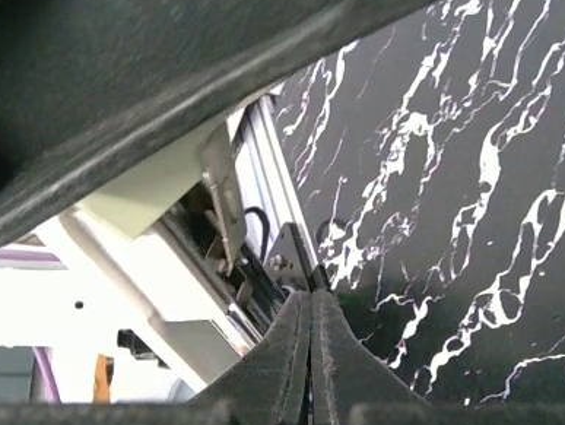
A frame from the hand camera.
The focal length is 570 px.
Query: Distance to the point at <391, 259> exceeds distance to the point at <459, 284> by how much (meters)?
Result: 0.067 m
Query: Give the depth of the point at <368, 108> relative to the camera. Report lengths in meters.
Result: 0.443 m
Query: The point at <441, 263> closer than 0.2 m to the lens? (Y/N)
Result: N
Query: Any idea how far the point at <391, 259> is from the point at <368, 108> (meters)?
Result: 0.126 m
Query: What distance separates the point at <364, 333> from the camera (meters)?
Result: 0.405 m
Query: From this vantage point, how far off is the point at <448, 227> (meters)?
Result: 0.334 m
Query: How far is the point at <441, 263> located from the point at <364, 333> (meters)?
Result: 0.096 m
